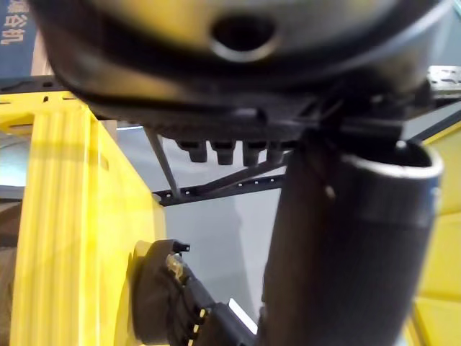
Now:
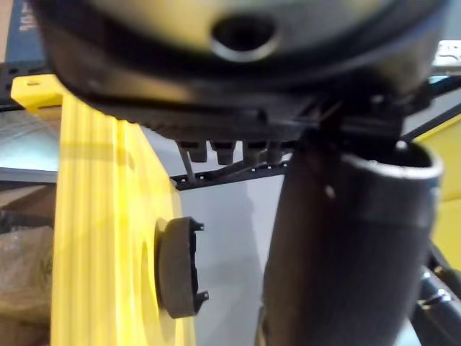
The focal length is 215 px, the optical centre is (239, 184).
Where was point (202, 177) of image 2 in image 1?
[187, 192]
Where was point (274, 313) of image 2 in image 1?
on the gripper
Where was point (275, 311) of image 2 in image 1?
on the gripper
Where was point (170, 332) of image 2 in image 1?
out of view
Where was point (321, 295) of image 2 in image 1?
on the gripper
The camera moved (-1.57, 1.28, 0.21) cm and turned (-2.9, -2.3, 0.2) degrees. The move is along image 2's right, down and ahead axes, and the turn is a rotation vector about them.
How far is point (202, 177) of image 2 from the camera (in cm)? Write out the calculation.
In image 1: (187, 192)
Lens distortion: small
With the camera's turn undone = (187, 192) rotated by (2.9, 2.3, -0.2) degrees = (196, 181)
Disparity in x = 196 − 202 = -6 px, too small to triangulate
Depth by eye ≈ 65.7 cm
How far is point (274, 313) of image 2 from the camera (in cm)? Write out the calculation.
In image 1: it moves with the camera, so can't triangulate
Depth by eye ≈ 6.9 cm
